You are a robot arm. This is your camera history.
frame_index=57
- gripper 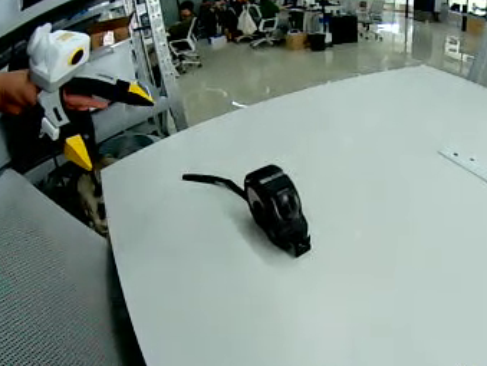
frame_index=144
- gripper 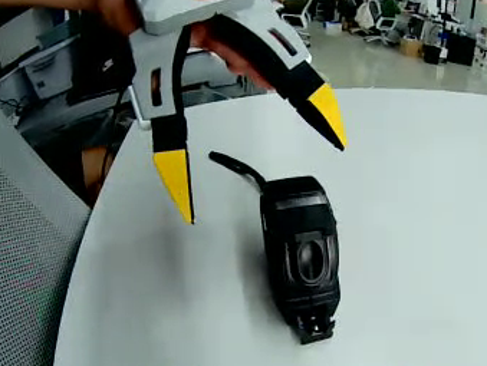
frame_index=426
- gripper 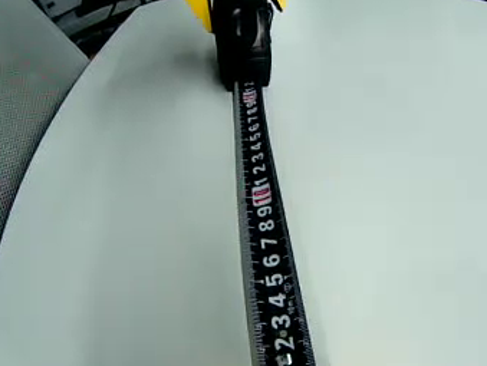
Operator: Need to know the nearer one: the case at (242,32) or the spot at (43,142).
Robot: the case at (242,32)
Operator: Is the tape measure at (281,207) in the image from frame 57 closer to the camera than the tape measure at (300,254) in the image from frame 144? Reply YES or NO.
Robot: NO
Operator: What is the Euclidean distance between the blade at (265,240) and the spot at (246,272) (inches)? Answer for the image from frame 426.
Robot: 0.7in
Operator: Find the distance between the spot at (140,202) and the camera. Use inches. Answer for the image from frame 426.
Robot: 7.6in
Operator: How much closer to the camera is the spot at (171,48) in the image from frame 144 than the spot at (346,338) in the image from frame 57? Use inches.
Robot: 2.9in
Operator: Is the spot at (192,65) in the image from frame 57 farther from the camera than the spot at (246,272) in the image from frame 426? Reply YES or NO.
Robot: YES
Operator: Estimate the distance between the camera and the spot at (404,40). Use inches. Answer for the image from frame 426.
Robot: 11.9in
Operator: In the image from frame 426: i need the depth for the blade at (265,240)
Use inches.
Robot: 5.7in
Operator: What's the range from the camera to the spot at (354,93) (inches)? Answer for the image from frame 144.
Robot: 21.5in
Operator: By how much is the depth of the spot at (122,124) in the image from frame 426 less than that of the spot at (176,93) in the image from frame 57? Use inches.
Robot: 35.0in
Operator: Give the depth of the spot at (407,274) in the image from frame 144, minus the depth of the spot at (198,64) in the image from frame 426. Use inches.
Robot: -3.4in
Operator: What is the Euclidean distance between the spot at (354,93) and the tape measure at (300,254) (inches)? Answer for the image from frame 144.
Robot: 18.2in
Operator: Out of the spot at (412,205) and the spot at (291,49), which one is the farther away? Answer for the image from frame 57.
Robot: the spot at (291,49)
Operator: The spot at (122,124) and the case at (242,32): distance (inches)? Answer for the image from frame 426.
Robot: 5.0in
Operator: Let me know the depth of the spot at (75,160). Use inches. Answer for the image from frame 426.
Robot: 9.4in
